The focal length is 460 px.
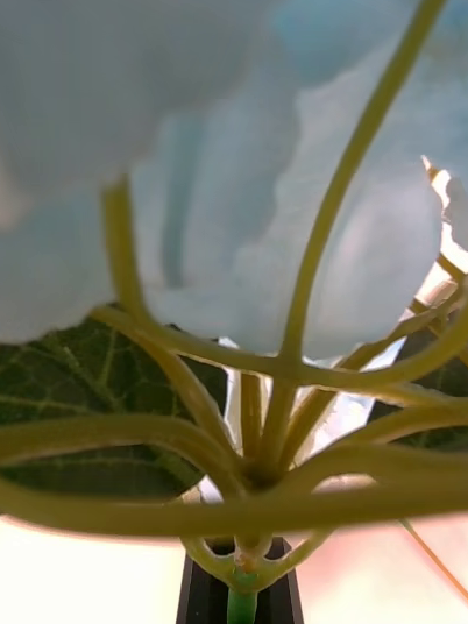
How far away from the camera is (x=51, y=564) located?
0.396 metres

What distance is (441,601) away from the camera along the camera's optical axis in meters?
0.253

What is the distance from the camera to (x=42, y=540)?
408 mm

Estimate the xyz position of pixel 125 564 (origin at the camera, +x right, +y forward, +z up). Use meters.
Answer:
(-0.087, 0.359, -0.203)

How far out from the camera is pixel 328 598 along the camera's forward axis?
28.1 centimetres

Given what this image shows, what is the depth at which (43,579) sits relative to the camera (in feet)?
1.297

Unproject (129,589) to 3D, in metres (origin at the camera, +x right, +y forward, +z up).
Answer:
(-0.082, 0.351, -0.219)

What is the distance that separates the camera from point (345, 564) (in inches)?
11.10

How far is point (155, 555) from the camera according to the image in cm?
34.8

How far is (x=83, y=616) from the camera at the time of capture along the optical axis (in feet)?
1.198

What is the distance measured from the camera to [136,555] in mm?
356
